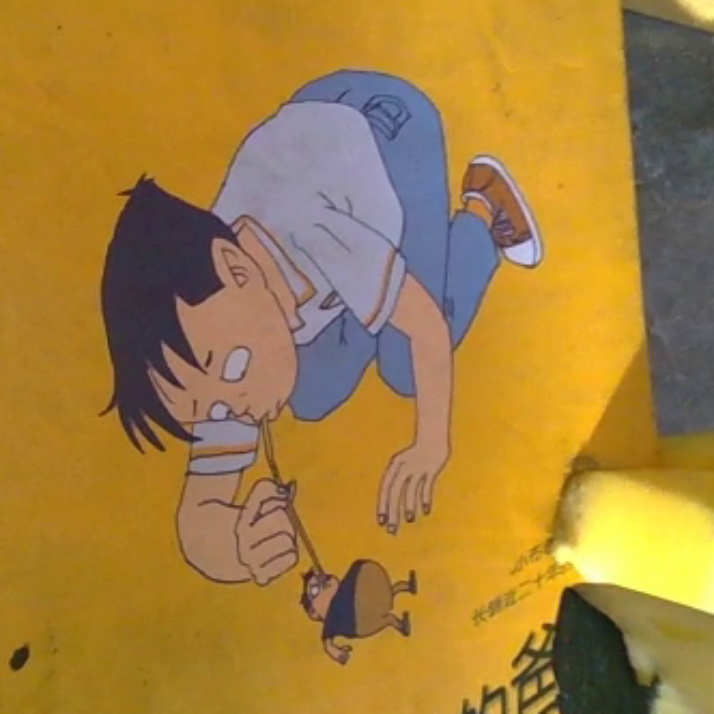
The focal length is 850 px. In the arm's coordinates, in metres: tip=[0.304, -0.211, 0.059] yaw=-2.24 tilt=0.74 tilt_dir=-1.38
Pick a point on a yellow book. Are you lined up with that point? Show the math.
Yellow book: pixel (50, 16)
Going straight down, the gripper lands at: (186, 595)
Gap right in the picture ≈ -0.019 m
Gap up in the picture ≈ 0.073 m
Picture right, in the arm's axes = (cos(yaw), sin(yaw)) = (cos(-2.24), sin(-2.24)) = (-0.620, -0.784)
Picture up, in the arm's axes = (-sin(yaw), cos(yaw)) = (0.784, -0.620)
Move = gap right × picture right + gap up × picture up = -0.019 × (-0.620, -0.784) + 0.073 × (0.784, -0.620) = (0.069, -0.030) m
Goal = tip + move = (0.304, -0.211) + (0.069, -0.030) = (0.373, -0.241) m
Distance to move = √(0.069² + (-0.030)²) = 0.075 m
Lined up (within 0.02 m)? 0.075 ≥ 0.02, so no
